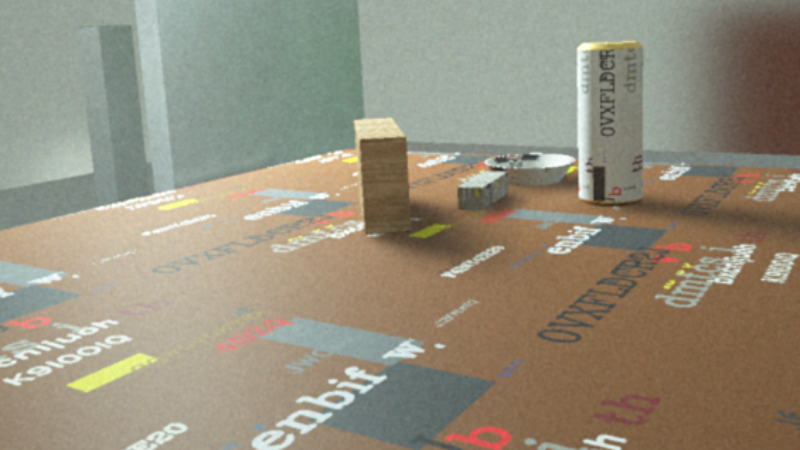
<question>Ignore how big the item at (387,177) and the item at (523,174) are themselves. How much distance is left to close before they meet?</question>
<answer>3.8 inches</answer>
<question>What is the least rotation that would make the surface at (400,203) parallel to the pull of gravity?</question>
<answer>0°</answer>
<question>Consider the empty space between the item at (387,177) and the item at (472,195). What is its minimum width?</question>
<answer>1.8 inches</answer>
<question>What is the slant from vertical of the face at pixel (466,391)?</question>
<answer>90°</answer>
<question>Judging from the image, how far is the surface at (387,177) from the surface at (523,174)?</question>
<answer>7.7 inches</answer>
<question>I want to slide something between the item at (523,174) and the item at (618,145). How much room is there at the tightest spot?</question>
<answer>2.2 inches</answer>
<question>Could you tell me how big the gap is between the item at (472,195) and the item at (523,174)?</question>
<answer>0.9 inches</answer>
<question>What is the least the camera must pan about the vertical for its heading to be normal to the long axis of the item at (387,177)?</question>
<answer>85°</answer>
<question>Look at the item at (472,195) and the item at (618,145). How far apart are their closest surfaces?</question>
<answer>2.8 inches</answer>
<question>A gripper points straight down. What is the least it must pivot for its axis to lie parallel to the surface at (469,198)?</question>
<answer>0°</answer>
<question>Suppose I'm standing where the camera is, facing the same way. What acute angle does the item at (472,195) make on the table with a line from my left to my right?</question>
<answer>66°</answer>
